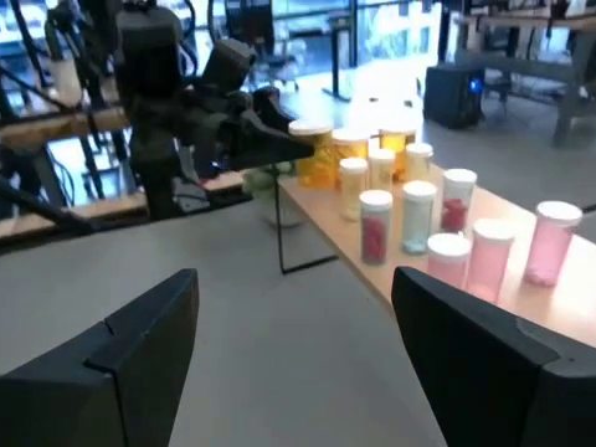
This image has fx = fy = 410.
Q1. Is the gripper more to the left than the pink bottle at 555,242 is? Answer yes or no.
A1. yes

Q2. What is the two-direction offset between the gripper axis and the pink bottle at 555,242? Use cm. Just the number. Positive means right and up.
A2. 20.8, -6.7

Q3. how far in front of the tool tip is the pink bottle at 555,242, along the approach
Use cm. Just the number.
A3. 18.5

